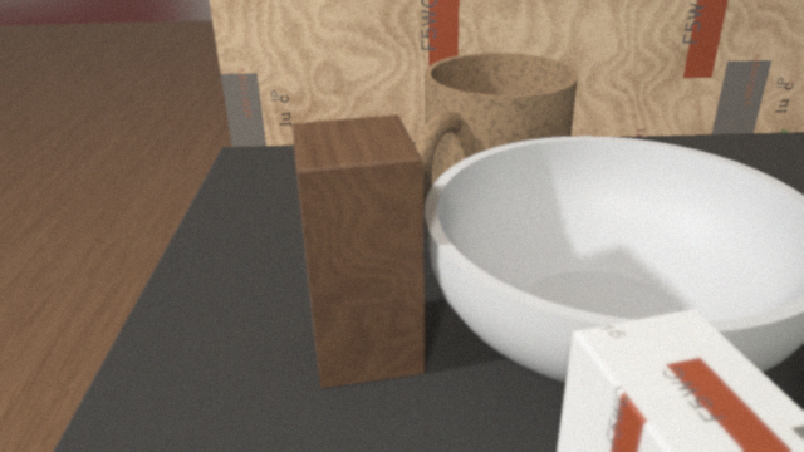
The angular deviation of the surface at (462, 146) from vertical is 0 degrees.
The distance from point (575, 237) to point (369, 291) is 12 cm.
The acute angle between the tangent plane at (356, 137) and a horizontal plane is 0 degrees.
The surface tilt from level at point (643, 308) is 0 degrees.
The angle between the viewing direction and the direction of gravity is 61 degrees.
